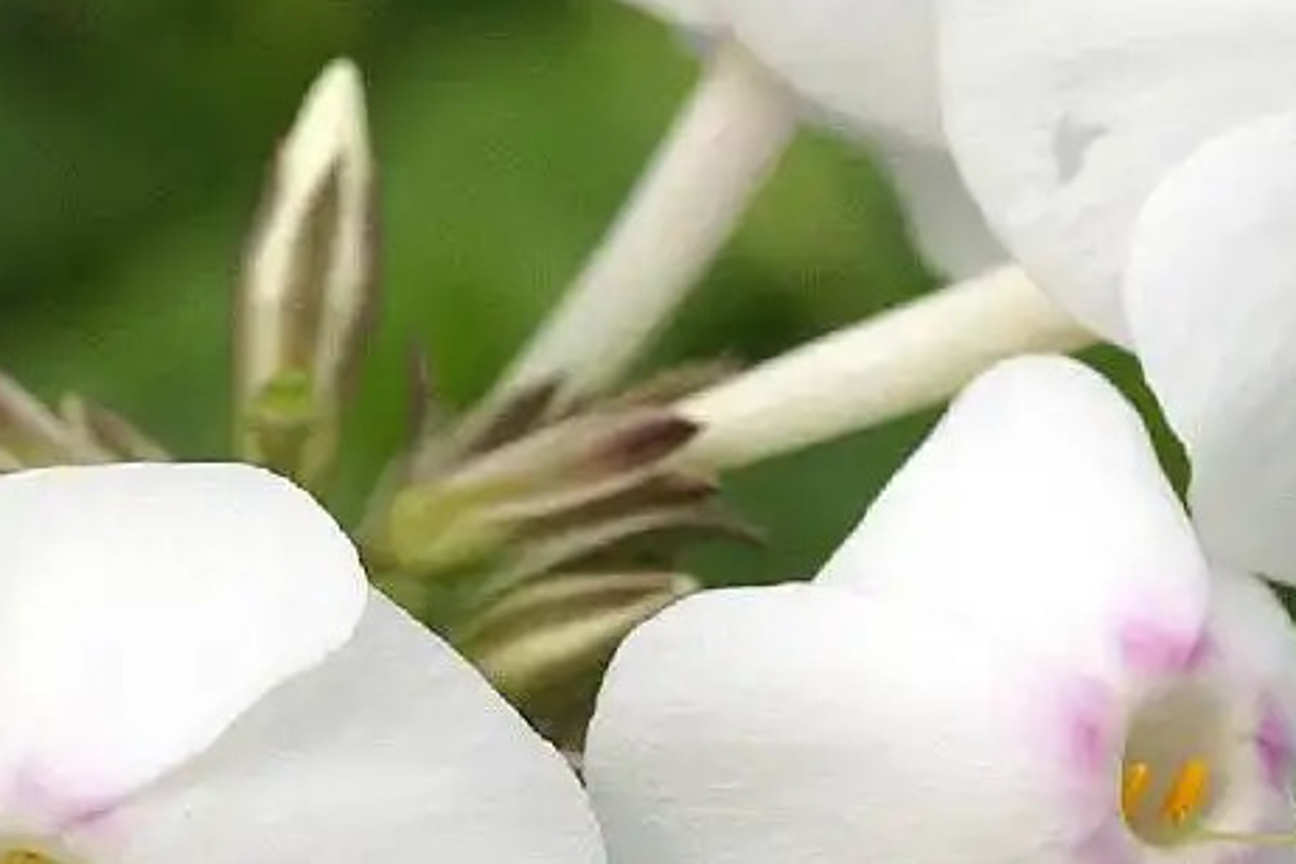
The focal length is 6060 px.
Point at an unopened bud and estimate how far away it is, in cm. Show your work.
Pixel: (309, 281)
Edges: (281, 472), (343, 63)
Apparent size = sqrt((343 - 281)^2 + (472 - 63)^2) = 414 px
Physical size: about 1.0 cm
Depth = focal length * physical size / apparent size = 6060 * 1.0 / 414 = 14.6 cm
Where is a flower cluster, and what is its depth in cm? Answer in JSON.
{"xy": [189, 691], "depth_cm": 12.6}
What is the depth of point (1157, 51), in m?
0.14
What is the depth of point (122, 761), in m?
0.13
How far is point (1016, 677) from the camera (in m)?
0.13
